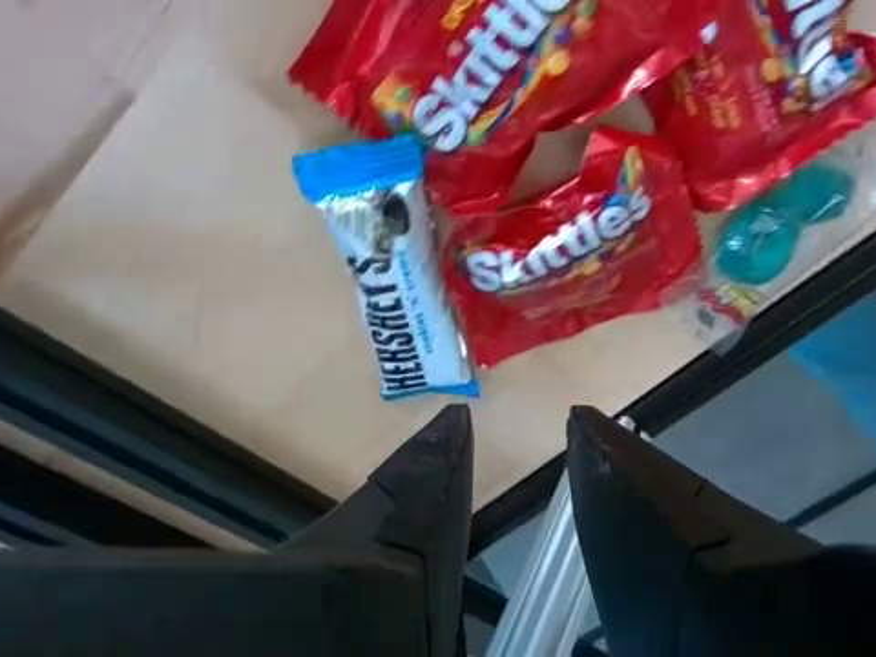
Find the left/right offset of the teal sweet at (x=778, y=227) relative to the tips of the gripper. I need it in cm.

Maybe 8.4 centimeters to the right.

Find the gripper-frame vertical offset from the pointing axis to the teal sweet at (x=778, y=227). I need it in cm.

The up/down move of the end effector in its own frame that lines it up with the teal sweet at (x=778, y=227) is 2.4 centimeters up.

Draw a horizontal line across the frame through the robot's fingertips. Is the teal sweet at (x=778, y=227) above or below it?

In the frame, the teal sweet at (x=778, y=227) is above the robot's fingertips.

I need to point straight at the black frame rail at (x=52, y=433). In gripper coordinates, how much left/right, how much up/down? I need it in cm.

Go 14.3 centimeters to the left and 3.8 centimeters down.

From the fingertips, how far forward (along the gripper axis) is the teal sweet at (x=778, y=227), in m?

The teal sweet at (x=778, y=227): 0.086 meters.

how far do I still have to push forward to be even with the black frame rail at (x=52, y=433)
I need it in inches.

About 2.6 inches along the axis.

